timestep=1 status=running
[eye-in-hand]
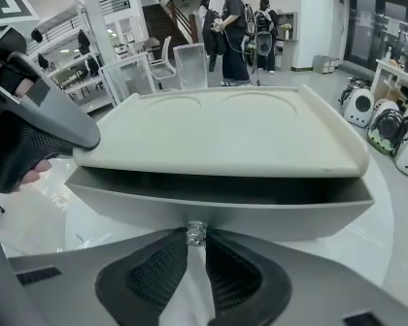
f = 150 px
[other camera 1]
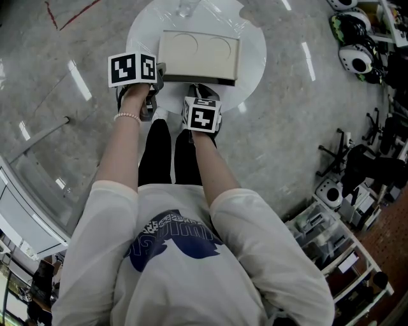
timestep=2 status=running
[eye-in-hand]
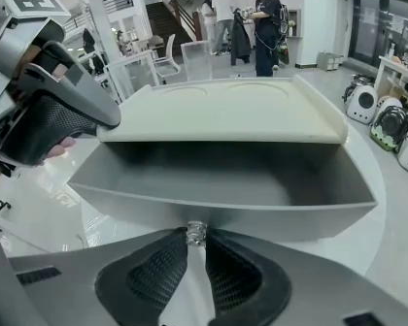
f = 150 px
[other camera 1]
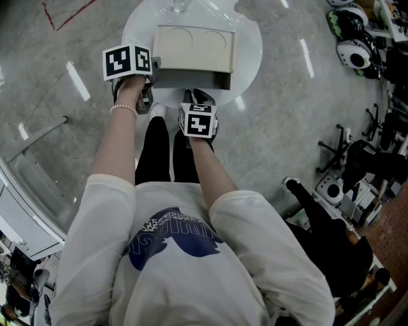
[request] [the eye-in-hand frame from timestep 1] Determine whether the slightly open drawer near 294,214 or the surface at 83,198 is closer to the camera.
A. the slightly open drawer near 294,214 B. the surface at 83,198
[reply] A
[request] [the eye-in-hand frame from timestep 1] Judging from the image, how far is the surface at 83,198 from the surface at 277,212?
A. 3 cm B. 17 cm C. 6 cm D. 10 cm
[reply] B
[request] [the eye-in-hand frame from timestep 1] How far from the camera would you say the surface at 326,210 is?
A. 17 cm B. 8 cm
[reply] B
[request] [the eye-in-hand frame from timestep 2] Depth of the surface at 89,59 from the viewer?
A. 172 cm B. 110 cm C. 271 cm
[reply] A
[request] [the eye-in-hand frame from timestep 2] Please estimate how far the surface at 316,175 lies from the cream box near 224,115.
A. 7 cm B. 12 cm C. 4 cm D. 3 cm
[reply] B
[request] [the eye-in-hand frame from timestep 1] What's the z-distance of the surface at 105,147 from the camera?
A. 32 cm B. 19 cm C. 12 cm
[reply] C
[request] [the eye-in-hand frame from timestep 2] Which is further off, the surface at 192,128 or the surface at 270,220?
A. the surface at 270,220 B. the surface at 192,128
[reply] B
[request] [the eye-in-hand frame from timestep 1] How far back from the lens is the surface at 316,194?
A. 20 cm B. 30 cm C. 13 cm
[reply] C
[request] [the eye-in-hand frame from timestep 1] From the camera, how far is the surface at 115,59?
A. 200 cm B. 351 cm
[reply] A
